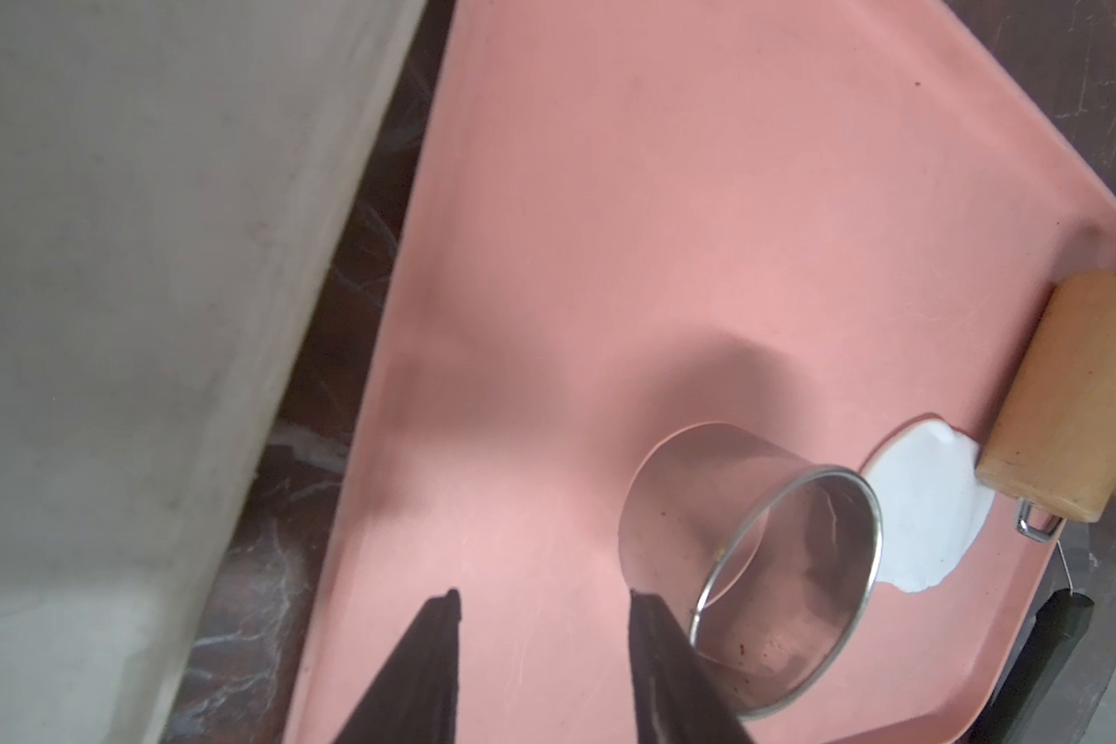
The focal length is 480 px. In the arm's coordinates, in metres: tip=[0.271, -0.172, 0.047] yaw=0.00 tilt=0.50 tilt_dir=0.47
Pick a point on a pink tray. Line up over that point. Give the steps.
Pink tray: at (753, 209)
Where the gripper would land: (485, 528)
Offset right in the picture ≈ 0.081 m
Offset up in the picture ≈ 0.074 m
Picture right, in the arm's axes = (cos(yaw), sin(yaw)) = (cos(0.00), sin(0.00)) = (1.000, 0.000)
Picture up, in the arm's axes = (-sin(yaw), cos(yaw)) = (0.000, 1.000)
Move = offset right * picture right + offset up * picture up = 0.081 * (1.000, 0.000) + 0.074 * (0.000, 1.000) = (0.081, 0.074) m
New position = tip + move = (0.271, -0.172) + (0.081, 0.074) = (0.352, -0.098) m
Length of the move = sqrt(0.081^2 + 0.074^2) = 0.110 m
Lined up already (within 0.02 m)? 0.110 >= 0.02, so no
